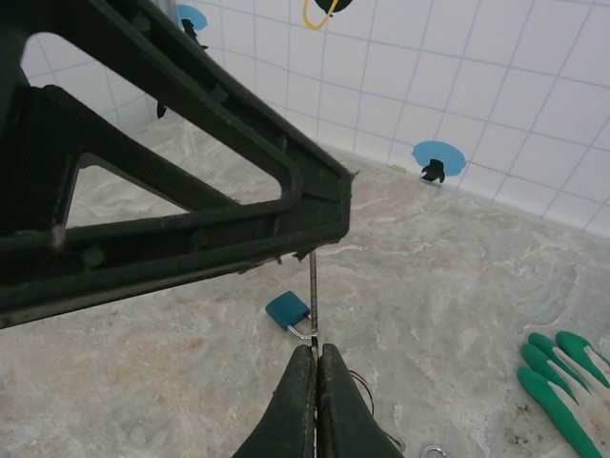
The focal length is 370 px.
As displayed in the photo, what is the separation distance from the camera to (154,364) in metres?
0.372

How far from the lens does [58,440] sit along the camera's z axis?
318 mm

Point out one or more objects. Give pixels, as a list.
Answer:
- key (313, 281)

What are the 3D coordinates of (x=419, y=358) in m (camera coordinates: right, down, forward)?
(0.117, 0.136, 0.392)

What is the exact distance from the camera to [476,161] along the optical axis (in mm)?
607

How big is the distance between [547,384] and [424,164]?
0.400 meters

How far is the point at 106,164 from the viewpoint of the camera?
0.108 m

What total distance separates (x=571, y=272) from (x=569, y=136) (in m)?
0.191

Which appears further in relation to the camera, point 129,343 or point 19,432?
point 129,343

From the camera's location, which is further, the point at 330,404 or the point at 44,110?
the point at 44,110

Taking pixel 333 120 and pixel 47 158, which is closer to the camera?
pixel 47 158

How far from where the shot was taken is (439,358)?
39.2cm

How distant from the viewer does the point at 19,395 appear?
0.344 metres

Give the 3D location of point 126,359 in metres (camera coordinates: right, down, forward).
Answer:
(-0.185, 0.131, 0.374)

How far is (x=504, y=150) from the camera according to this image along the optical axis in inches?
22.65

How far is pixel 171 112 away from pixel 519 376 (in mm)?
750

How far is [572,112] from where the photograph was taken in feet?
1.651

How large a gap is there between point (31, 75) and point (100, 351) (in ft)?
1.520
